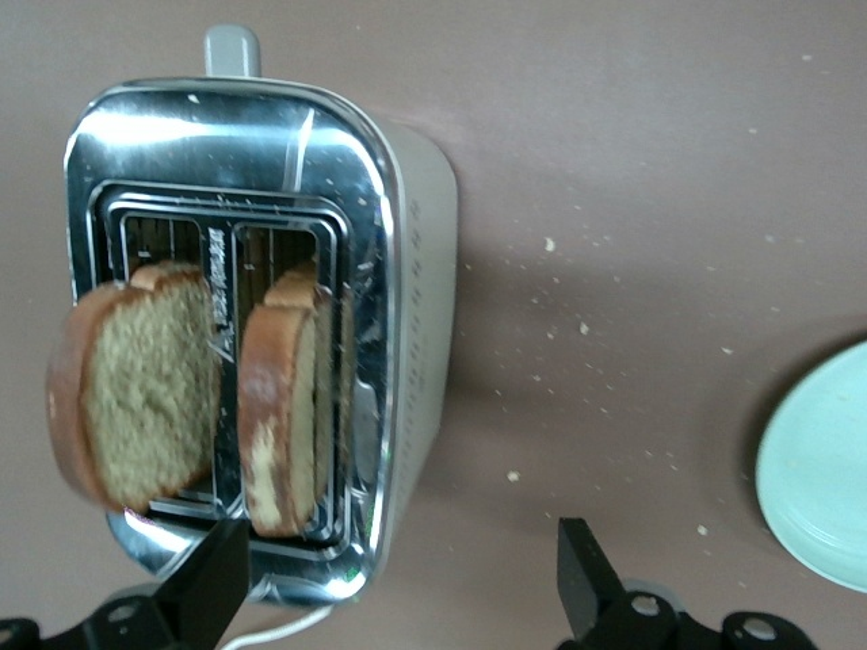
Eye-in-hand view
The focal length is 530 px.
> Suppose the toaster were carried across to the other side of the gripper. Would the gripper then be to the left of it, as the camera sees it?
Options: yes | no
yes
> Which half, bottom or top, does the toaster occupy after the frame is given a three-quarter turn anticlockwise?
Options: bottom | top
top
